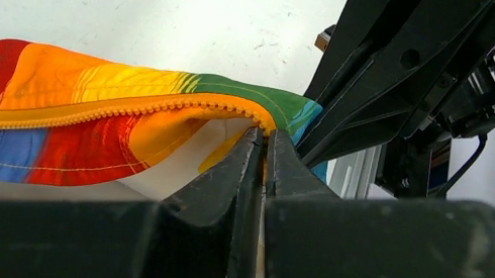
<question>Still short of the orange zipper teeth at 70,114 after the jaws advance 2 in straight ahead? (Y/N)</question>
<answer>N</answer>
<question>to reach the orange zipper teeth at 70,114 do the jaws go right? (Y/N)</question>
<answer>N</answer>
